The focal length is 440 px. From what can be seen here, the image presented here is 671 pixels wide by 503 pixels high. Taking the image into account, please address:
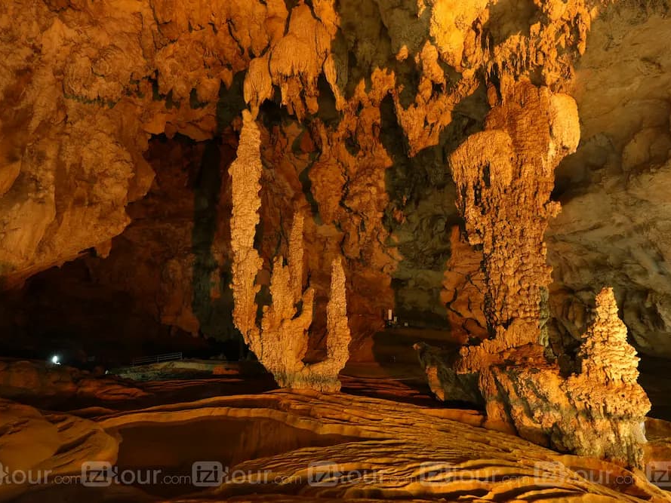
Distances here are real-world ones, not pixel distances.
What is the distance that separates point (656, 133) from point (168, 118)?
12840 mm

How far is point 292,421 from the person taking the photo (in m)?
7.09

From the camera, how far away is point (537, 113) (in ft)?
25.8

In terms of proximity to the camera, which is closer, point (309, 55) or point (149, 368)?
point (309, 55)

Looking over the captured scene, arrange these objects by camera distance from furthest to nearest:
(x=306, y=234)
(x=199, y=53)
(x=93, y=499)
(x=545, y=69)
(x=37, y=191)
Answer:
1. (x=306, y=234)
2. (x=199, y=53)
3. (x=37, y=191)
4. (x=545, y=69)
5. (x=93, y=499)

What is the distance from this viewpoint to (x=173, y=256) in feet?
61.7

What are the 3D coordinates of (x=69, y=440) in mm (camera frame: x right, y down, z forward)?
(-3333, 2372, 5671)

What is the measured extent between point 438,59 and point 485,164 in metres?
2.68

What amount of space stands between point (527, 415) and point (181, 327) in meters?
15.5

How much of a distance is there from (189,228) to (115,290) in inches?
175

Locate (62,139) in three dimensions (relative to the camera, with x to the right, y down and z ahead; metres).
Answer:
(-6.17, -2.54, 10.21)

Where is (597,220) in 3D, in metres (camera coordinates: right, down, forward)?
(6.70, -0.79, 11.08)

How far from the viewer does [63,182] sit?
10399mm

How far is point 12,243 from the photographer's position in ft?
29.5

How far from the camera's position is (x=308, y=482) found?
4.61 metres

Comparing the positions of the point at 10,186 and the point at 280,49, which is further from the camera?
the point at 280,49

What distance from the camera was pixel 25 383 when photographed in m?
9.88

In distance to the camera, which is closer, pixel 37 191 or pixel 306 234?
pixel 37 191

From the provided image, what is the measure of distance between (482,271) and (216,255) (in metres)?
12.7

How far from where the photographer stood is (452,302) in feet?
53.8

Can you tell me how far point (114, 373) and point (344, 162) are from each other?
9.69 m

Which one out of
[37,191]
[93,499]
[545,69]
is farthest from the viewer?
[37,191]

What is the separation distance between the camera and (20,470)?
4659 millimetres
